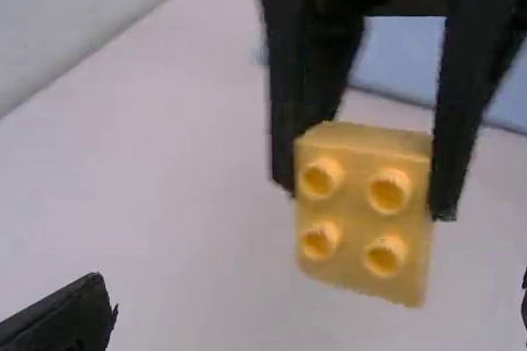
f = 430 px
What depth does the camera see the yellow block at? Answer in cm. 9.5
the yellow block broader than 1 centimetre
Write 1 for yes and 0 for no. 1
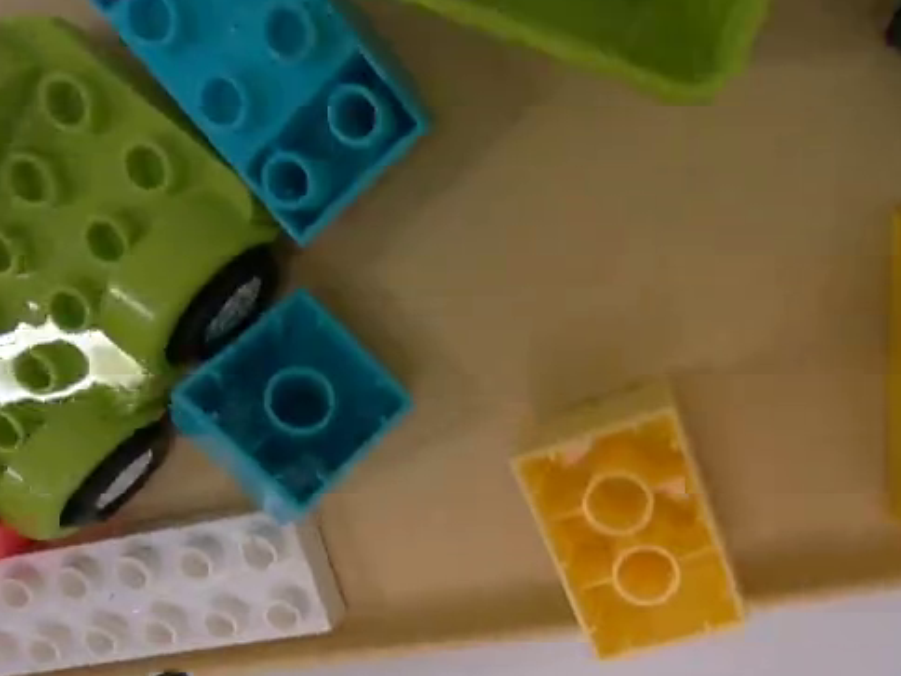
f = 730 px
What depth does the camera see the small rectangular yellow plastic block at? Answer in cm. 13.9
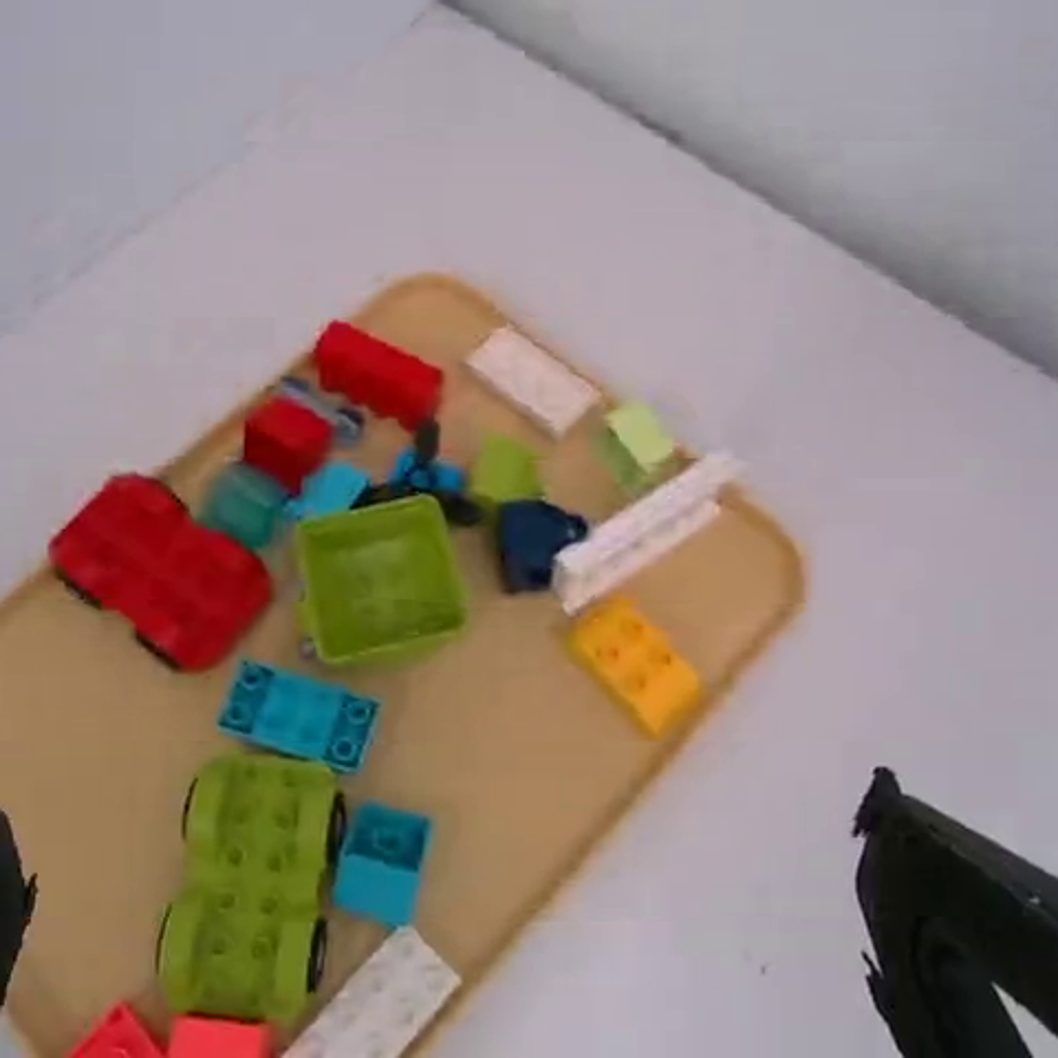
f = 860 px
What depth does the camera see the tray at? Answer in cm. 37.3
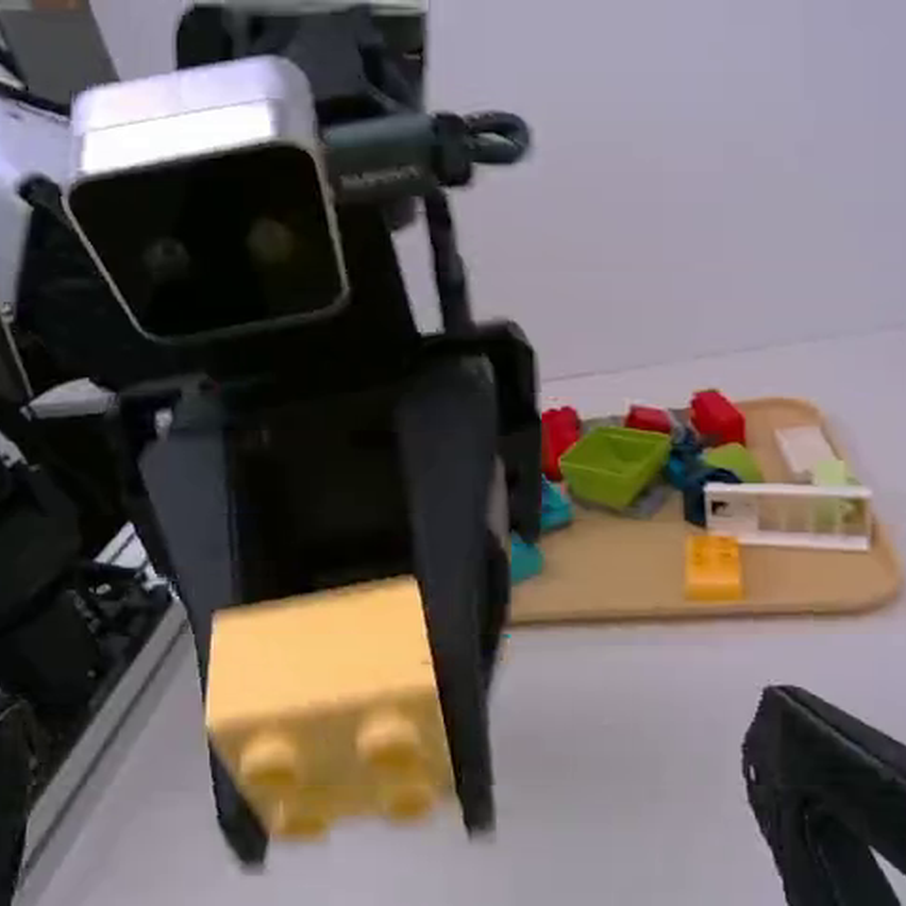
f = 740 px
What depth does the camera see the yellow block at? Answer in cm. 9.7
